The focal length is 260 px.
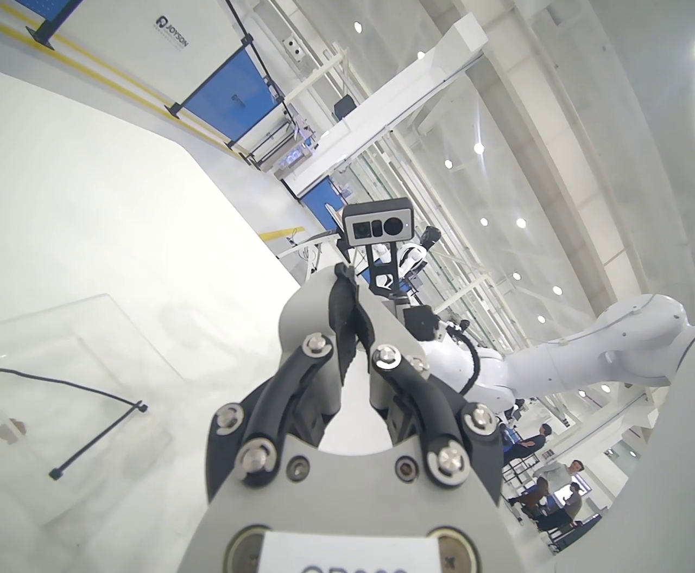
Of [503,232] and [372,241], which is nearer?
[372,241]

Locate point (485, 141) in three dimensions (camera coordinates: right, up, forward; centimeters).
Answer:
(235.4, 259.2, 452.3)

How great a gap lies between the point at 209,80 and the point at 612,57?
4.350 metres

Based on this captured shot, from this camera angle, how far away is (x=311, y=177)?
4964 mm

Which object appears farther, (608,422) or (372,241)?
(608,422)

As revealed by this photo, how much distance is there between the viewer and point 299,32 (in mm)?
4221

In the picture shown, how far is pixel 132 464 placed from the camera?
0.159 meters

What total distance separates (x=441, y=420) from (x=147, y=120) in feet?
10.005

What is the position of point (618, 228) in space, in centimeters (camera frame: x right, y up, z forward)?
(420.8, 92.5, 383.7)

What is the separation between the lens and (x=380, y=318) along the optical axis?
108 millimetres

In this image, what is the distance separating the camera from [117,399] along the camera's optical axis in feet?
0.576

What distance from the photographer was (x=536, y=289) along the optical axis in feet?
18.153

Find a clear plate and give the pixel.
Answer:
(109, 325)

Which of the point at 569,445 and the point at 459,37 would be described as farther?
the point at 569,445

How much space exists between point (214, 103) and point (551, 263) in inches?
242.37

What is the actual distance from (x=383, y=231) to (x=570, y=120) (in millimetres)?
4942

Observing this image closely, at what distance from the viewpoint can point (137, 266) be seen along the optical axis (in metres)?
0.266

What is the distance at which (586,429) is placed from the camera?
4.587 m
